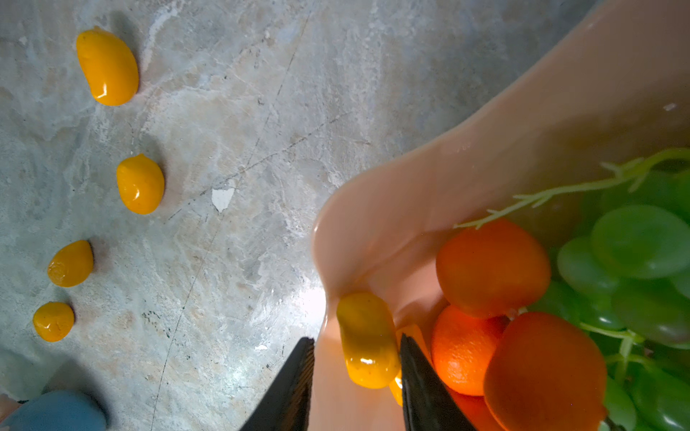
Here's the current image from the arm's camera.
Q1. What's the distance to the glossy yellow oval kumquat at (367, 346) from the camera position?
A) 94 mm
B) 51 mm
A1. A

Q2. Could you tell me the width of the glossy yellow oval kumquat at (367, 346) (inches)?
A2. 0.9 in.

